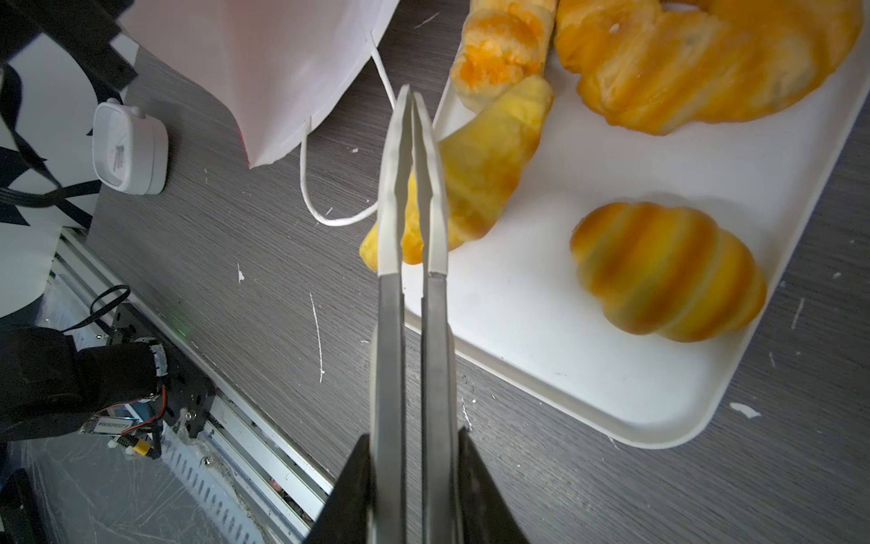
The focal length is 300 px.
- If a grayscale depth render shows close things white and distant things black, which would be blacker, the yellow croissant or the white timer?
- the white timer
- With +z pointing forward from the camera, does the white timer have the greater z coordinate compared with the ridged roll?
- yes
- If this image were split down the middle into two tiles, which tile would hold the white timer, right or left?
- left
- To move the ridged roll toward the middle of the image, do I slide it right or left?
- left
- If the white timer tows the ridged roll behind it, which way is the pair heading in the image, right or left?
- left
